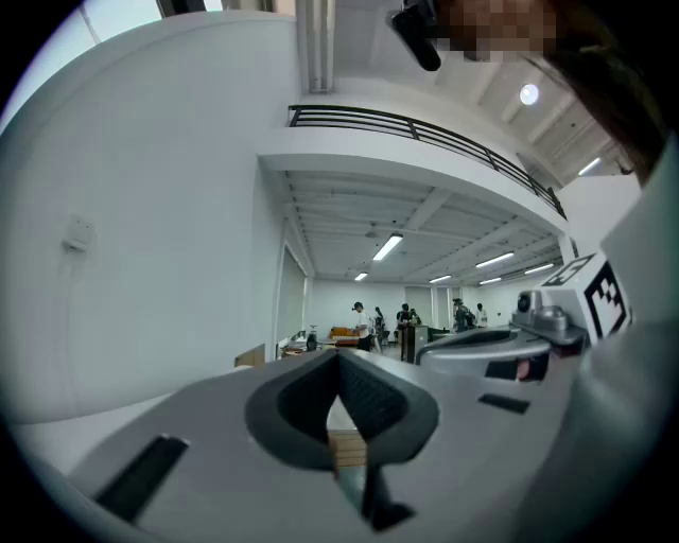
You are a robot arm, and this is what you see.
Which has the lower depth value, the spot at (440,160) or the spot at (274,270)? Answer in a sentence.
=> Of the spot at (440,160) and the spot at (274,270), nearest the camera position is the spot at (440,160).
Based on this photo, what's the distance between the spot at (440,160) and the spot at (453,138)? Answer in a sentence.
=> Measured in 3D, the distance from the spot at (440,160) to the spot at (453,138) is 1.17 m.
does the camera sit more than 2 m from the spot at (463,285)
=> yes
